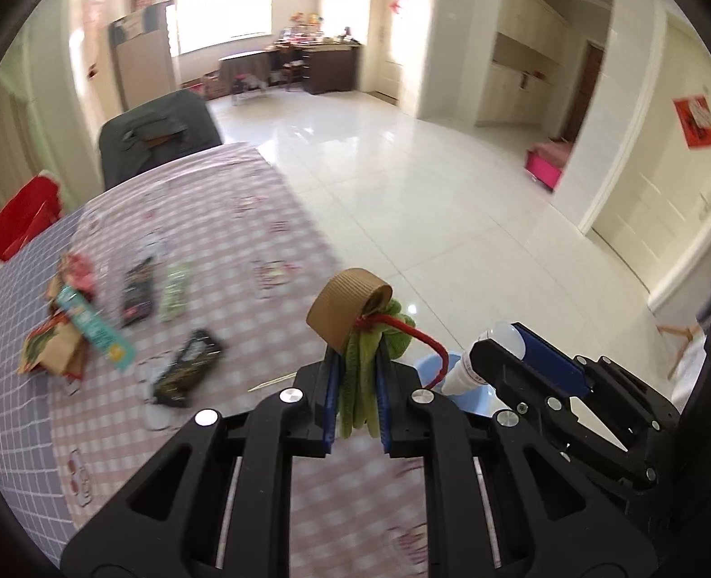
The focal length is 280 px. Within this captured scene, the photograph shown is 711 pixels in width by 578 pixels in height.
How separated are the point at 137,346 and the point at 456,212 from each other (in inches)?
65.13

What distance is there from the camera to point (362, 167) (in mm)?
1817

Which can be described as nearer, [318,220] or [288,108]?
[318,220]

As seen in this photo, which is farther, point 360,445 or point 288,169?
point 288,169

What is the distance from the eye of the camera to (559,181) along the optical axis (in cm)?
166.6

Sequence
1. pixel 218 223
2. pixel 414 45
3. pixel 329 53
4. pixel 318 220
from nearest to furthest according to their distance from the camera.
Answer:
pixel 218 223 → pixel 318 220 → pixel 414 45 → pixel 329 53

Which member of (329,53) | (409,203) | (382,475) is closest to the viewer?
(382,475)

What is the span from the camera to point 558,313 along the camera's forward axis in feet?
3.720

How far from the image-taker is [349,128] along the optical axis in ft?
7.413

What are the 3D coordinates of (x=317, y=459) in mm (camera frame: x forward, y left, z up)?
(188, 30, -134)

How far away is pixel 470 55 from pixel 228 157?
319.0 cm

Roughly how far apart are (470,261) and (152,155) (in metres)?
1.542

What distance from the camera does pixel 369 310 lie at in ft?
0.338

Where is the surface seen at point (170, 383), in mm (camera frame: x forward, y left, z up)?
(204, 169, -89)

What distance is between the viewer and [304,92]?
3.151 meters

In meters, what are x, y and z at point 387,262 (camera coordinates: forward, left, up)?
(1.281, -0.147, 0.121)

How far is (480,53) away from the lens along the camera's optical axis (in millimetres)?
1946

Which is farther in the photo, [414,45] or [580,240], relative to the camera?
[414,45]

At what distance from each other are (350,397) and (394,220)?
144.2 centimetres

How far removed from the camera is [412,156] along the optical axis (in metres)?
1.971

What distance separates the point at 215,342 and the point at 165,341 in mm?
63

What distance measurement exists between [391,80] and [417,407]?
399.6 cm

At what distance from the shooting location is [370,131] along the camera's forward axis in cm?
223.9
